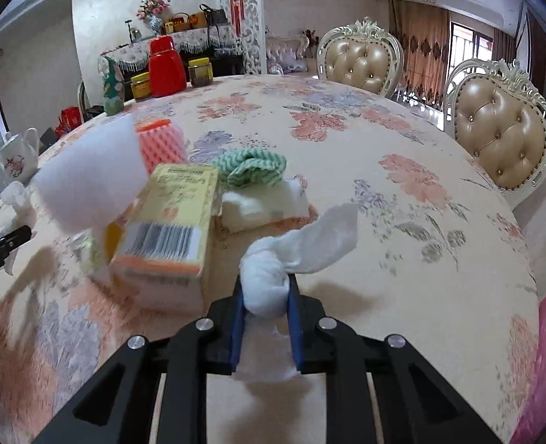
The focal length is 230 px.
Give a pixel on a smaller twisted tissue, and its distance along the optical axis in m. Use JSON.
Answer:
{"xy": [265, 287], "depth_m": 0.103}

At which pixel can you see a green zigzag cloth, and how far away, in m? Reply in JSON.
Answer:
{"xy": [252, 165], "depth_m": 0.164}

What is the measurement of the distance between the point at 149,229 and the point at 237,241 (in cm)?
8.1

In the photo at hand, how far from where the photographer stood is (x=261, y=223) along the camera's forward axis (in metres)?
0.185

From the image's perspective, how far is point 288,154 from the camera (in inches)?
11.24

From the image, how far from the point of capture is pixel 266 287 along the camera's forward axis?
10.3 cm

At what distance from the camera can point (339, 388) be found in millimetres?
46

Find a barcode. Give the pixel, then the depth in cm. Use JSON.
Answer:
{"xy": [171, 223], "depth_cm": 12.1}

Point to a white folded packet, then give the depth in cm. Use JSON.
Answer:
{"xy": [263, 208], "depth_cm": 17.9}

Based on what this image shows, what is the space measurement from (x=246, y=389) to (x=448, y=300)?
0.160 m

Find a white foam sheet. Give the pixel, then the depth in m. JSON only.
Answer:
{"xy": [91, 175], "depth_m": 0.091}

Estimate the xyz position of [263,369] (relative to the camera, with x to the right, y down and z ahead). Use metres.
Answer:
(-0.004, 0.075, 0.097)

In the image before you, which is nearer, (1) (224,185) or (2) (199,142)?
(1) (224,185)

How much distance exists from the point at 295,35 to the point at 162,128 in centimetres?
370.0

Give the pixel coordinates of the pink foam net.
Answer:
(162, 143)

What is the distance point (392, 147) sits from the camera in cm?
30.7

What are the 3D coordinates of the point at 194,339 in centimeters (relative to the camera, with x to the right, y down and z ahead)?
(-2.6, 3.9, 6.5)

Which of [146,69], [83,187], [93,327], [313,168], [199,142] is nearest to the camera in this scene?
[83,187]

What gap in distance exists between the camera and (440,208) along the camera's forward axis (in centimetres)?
20.6

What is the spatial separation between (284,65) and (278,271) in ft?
10.424

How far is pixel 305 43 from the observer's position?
8.760ft

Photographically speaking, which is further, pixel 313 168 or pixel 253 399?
pixel 313 168

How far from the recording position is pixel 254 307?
0.322ft
